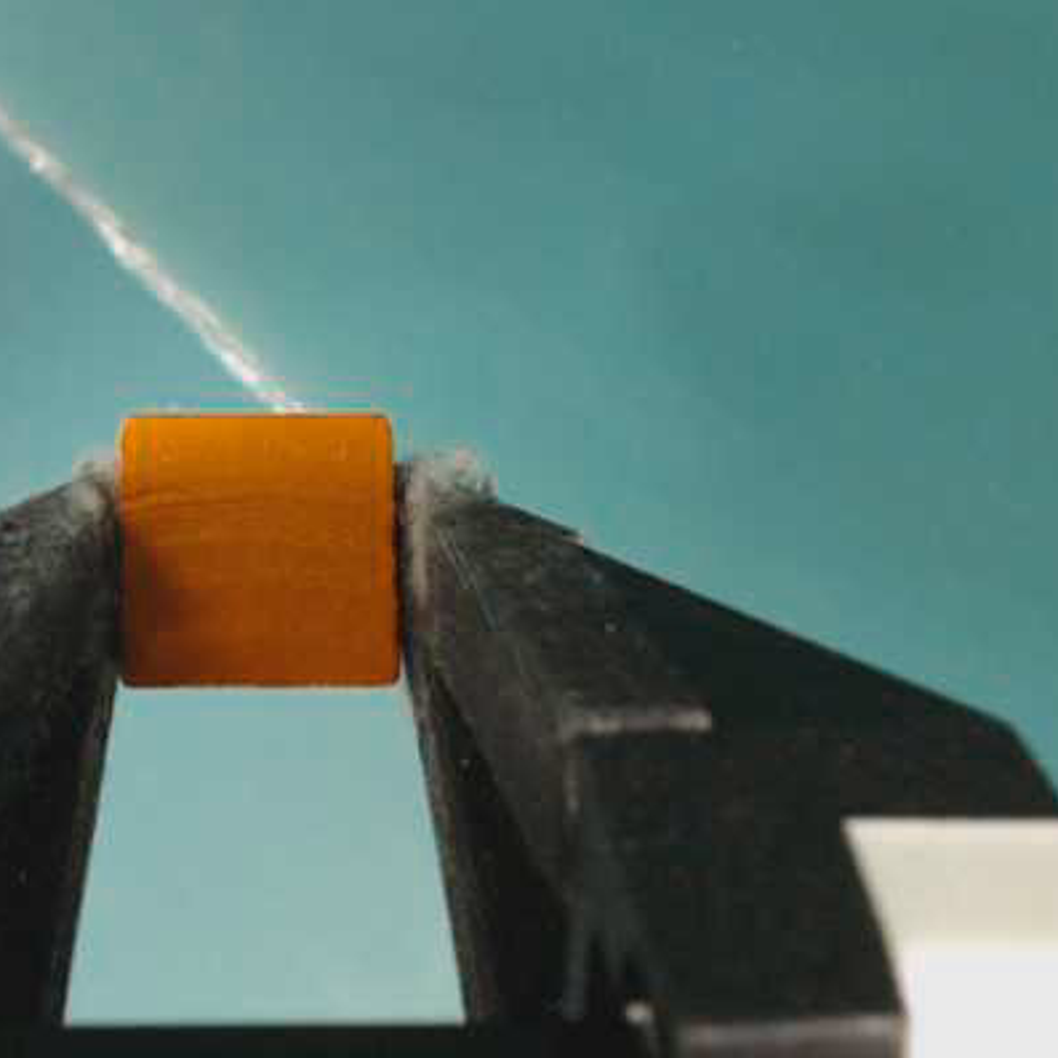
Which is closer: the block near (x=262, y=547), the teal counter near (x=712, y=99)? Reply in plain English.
The block is nearer the lens.
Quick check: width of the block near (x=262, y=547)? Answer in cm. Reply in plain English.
Around 2.3 cm across.
